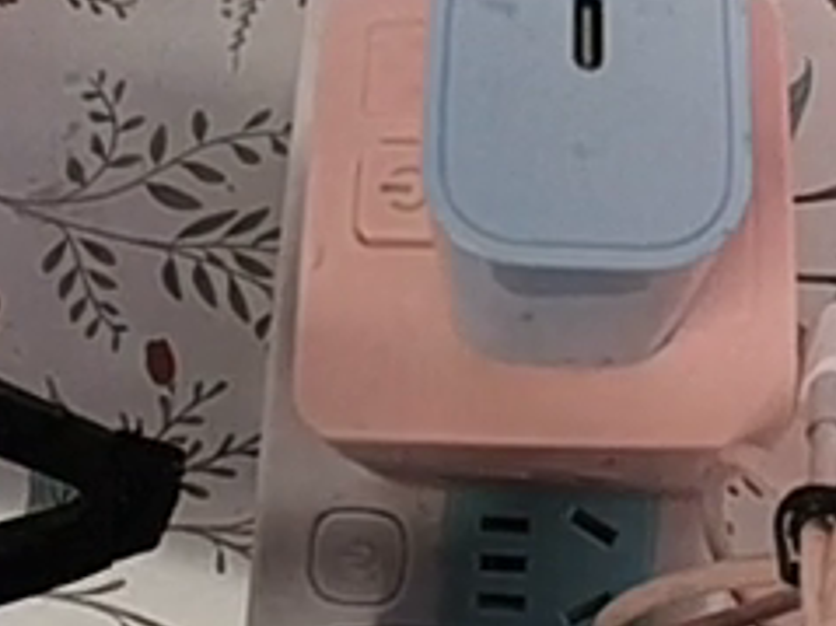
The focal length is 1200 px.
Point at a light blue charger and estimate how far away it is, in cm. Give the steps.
Location: (585, 145)
Edge pixels: (428, 99), (750, 99)
Apparent size = 750 - 428 = 322 px
True size ≈ 2.6 cm
Distance from the camera = focal length * true size / apparent size = 1200 * 2.6 / 322 = 9.7 cm
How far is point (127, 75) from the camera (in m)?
0.25
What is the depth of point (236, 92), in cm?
24.6
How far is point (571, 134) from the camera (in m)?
0.10
